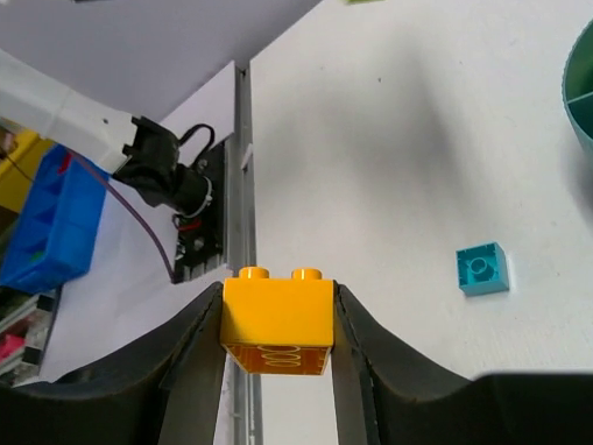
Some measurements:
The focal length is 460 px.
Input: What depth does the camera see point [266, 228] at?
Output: 22.4 in
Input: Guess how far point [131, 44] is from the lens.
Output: 32.0 in
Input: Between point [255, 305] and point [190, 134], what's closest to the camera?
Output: Point [255, 305]
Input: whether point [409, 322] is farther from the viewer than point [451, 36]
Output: No
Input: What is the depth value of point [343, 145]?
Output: 21.4 in
